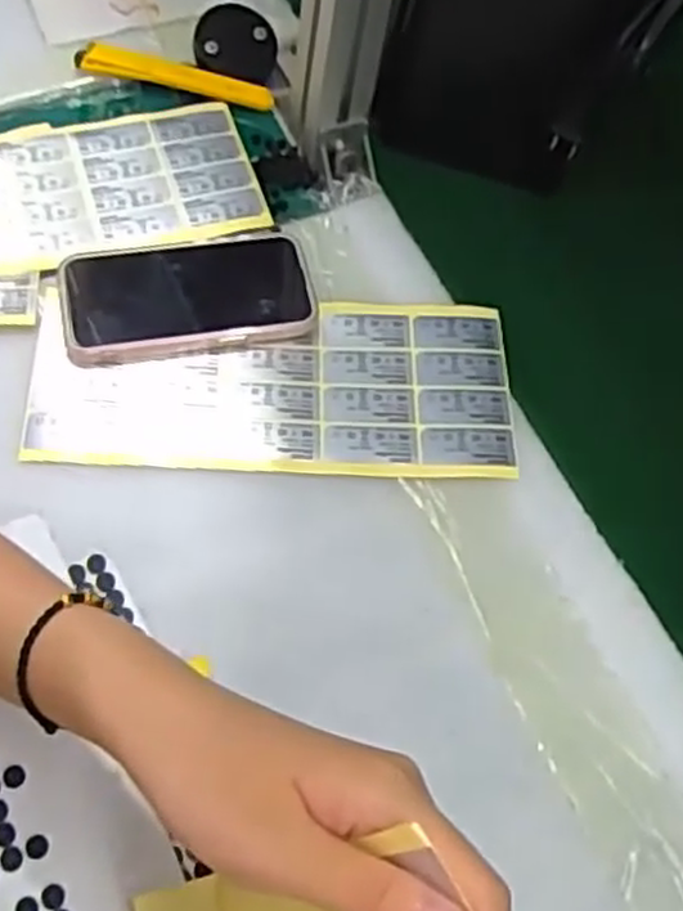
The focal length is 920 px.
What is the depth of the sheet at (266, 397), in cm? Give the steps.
Edges: (31, 372), (511, 400)
Real size across the line of sight ≈ 28.3 cm
Apparent size = sqrt((511 - 31)^2 + (400 - 372)^2) = 481 px
Distance = focal length * real size / apparent size = 920 * 28.3 / 481 = 54.1 cm
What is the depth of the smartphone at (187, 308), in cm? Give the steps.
Edges: (62, 313), (311, 286)
Real size across the line of sight ≈ 15.2 cm
Apparent size = sqrt((311 - 62)^2 + (313 - 286)^2) = 250 px
Distance = focal length * real size / apparent size = 920 * 15.2 / 250 = 55.9 cm
